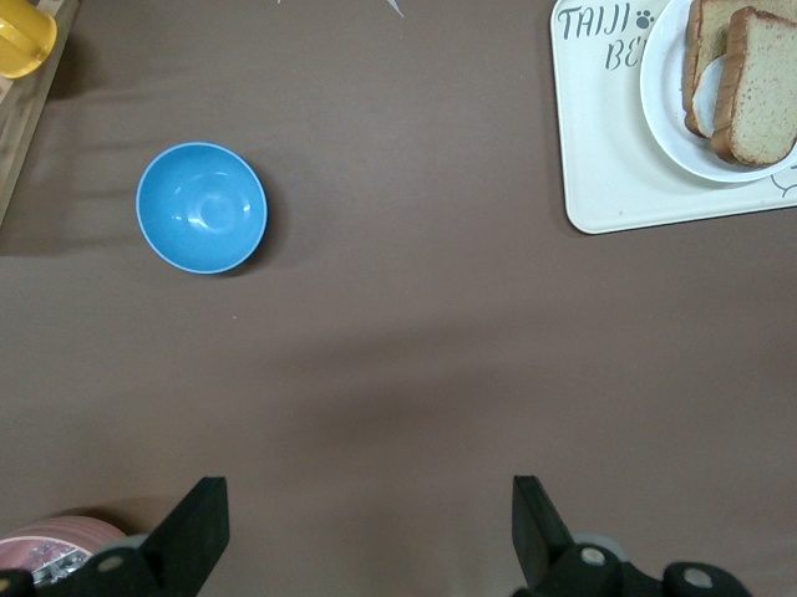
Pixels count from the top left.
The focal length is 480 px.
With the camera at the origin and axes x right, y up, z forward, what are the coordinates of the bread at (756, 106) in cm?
[36.0, 20.1, 48.6]
